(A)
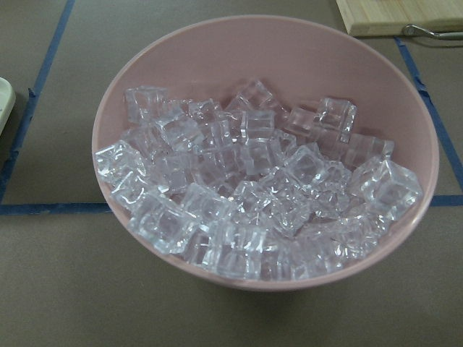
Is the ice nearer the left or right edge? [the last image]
left
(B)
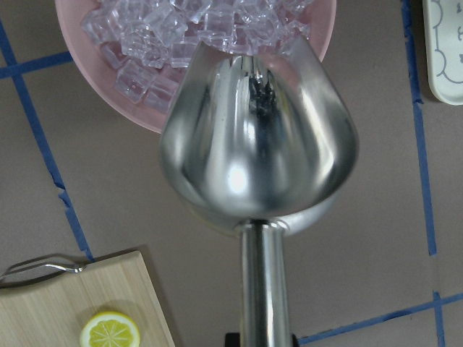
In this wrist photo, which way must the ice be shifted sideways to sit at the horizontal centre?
right
